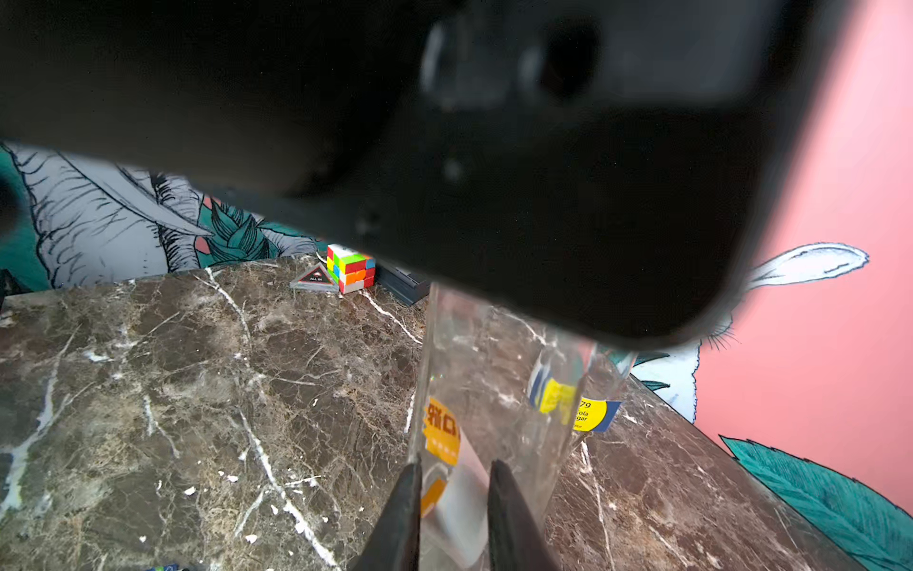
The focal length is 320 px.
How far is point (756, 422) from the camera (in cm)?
45.6
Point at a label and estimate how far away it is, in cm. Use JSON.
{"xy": [597, 413], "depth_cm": 28.9}
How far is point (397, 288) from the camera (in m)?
0.536
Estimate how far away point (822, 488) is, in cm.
41.7
